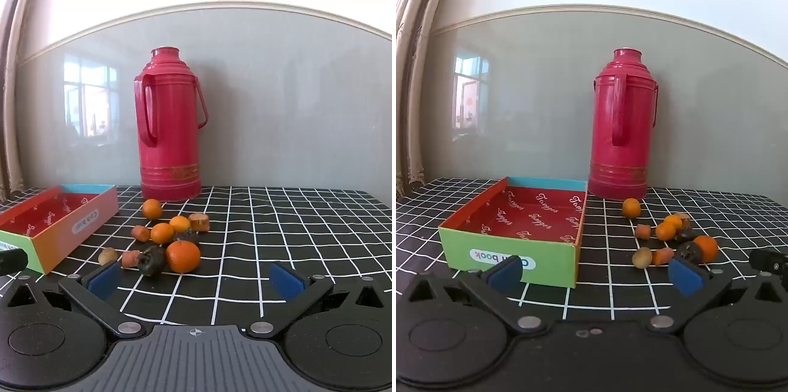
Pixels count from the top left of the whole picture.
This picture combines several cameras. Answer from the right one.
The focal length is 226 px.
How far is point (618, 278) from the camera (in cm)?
25.5
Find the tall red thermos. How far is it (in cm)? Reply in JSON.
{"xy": [621, 126], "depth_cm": 42.7}
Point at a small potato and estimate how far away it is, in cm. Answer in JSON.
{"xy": [642, 256], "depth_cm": 26.8}
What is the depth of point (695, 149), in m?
0.617
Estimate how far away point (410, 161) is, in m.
0.512
